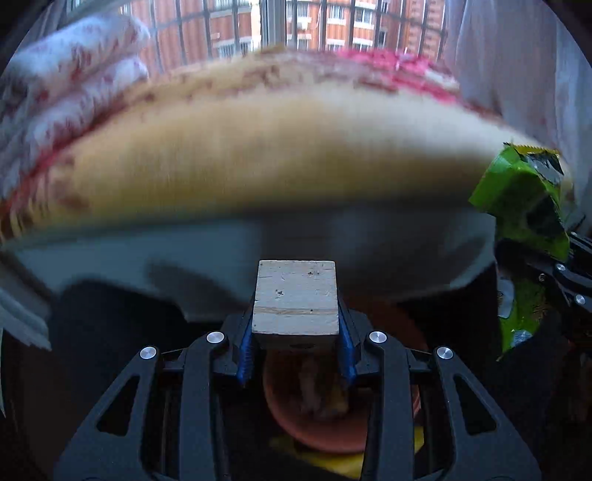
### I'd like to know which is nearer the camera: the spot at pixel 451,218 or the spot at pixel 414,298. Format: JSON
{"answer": "spot at pixel 451,218"}

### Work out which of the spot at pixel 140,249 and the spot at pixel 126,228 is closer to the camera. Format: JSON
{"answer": "spot at pixel 126,228"}

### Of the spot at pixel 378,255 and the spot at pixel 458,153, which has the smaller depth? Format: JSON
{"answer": "spot at pixel 458,153"}

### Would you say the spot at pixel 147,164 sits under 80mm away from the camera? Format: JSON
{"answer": false}

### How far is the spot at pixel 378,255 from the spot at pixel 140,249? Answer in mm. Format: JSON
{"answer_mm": 343}

